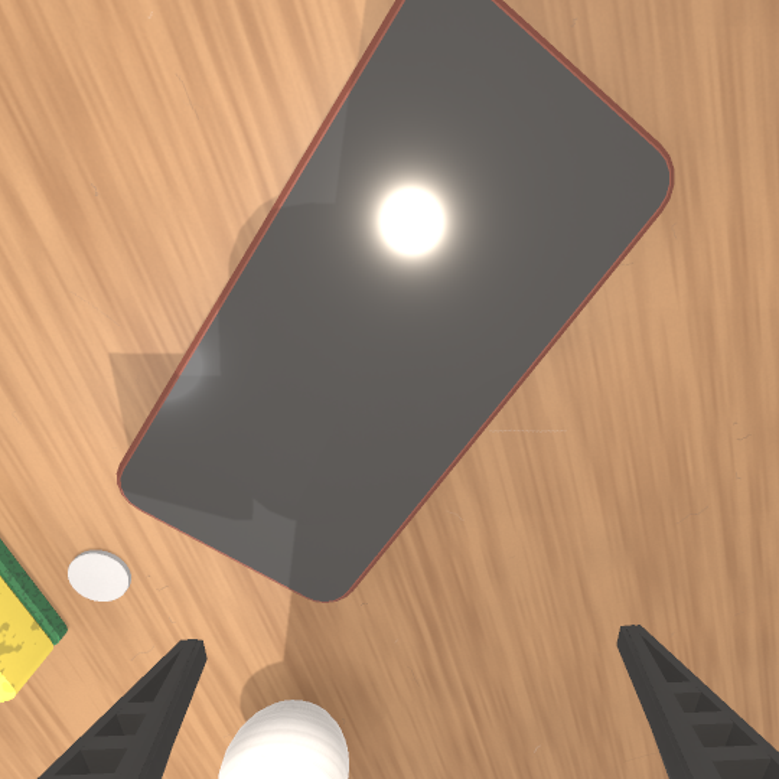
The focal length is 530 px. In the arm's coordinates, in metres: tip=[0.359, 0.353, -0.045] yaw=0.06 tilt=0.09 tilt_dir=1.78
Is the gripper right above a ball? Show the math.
Ball: pixel (287, 745)
Spot straight below the gripper: (416, 528)
Offset right in the image ≈ -0.038 m
Offset up in the image ≈ -0.057 m
Image right, in the arm's axes = (cos(yaw), sin(yaw)) = (cos(0.06), sin(0.06)) = (0.998, 0.060)
Image up, in the arm's axes = (-sin(yaw), cos(yaw)) = (-0.060, 0.998)
Move = offset right × image right + offset up × image up = -0.038 × (0.998, 0.060) + (-0.057) × (-0.060, 0.998) = (-0.035, -0.059) m
Target = tip + move = (0.359, 0.353) + (-0.035, -0.059) = (0.324, 0.294) m
Distance to move = √((-0.035)² + (-0.059)²) = 0.069 m
Lined up (within 0.02 m)? 0.069 ≥ 0.02, so no
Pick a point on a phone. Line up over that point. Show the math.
Phone: pixel (395, 295)
Spot straight below the gripper: (416, 528)
Offset right in the image ≈ -0.005 m
Offset up in the image ≈ 0.073 m
Image right, in the arm's axes = (cos(yaw), sin(yaw)) = (cos(0.06), sin(0.06)) = (0.998, 0.060)
Image up, in the arm's axes = (-sin(yaw), cos(yaw)) = (-0.060, 0.998)
Move = offset right × image right + offset up × image up = -0.005 × (0.998, 0.060) + 0.073 × (-0.060, 0.998) = (-0.009, 0.073) m
Target = tip + move = (0.359, 0.353) + (-0.009, 0.073) = (0.350, 0.426) m
Distance to move = √((-0.009)² + 0.073²) = 0.074 m
Lined up before the move (within 0.02 m)? 0.074 ≥ 0.02, so no
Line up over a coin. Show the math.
Coin: pixel (100, 576)
Spot straight below the gripper: (416, 528)
Offset right in the image ≈ -0.097 m
Offset up in the image ≈ -0.013 m
Image right, in the arm's axes = (cos(yaw), sin(yaw)) = (cos(0.06), sin(0.06)) = (0.998, 0.060)
Image up, in the arm's axes = (-sin(yaw), cos(yaw)) = (-0.060, 0.998)
Move = offset right × image right + offset up × image up = -0.097 × (0.998, 0.060) + (-0.013) × (-0.060, 0.998) = (-0.096, -0.019) m
Target = tip + move = (0.359, 0.353) + (-0.096, -0.019) = (0.263, 0.334) m
Distance to move = √((-0.096)² + (-0.019)²) = 0.098 m
Lined up before the move (within 0.02 m)? 0.098 ≥ 0.02, so no
